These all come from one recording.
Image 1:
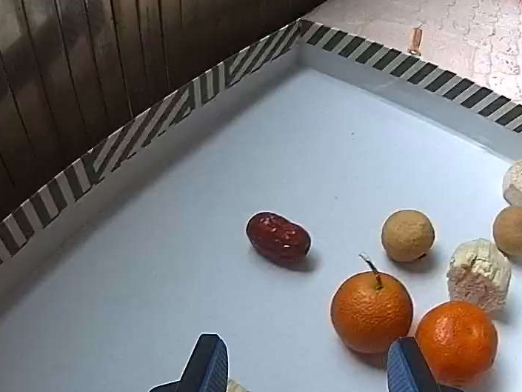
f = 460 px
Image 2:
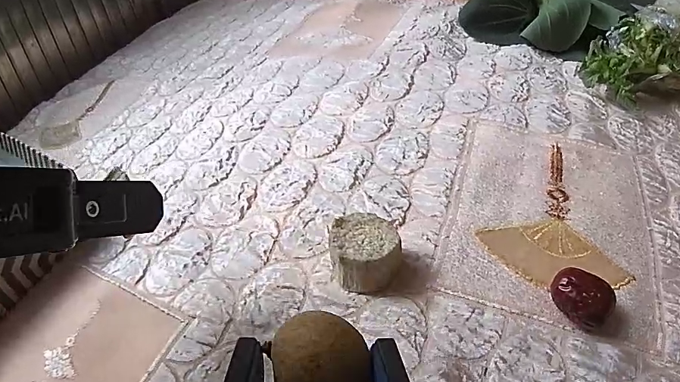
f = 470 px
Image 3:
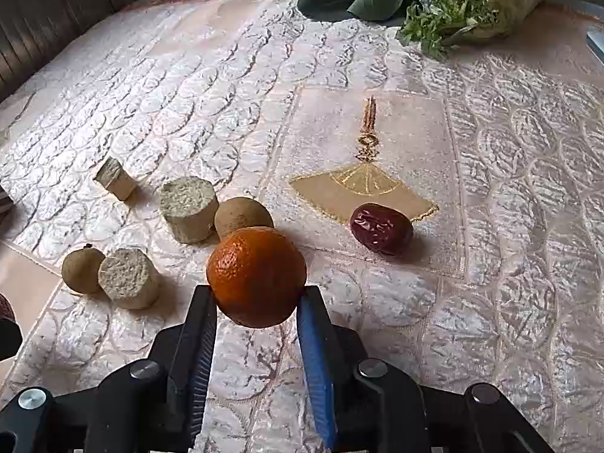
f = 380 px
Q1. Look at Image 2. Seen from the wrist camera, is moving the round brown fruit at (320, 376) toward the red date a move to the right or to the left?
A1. right

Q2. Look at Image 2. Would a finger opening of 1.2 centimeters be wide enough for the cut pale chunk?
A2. no

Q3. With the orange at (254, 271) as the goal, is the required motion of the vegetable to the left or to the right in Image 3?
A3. left

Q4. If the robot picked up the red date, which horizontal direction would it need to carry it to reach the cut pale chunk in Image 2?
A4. left

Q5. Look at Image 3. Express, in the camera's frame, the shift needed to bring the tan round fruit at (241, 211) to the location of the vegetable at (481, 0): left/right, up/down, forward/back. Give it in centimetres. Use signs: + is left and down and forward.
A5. -17.7, -15.5, 4.9

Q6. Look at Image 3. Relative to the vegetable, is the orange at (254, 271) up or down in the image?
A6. down

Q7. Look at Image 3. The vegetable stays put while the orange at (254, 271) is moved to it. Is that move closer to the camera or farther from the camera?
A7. farther

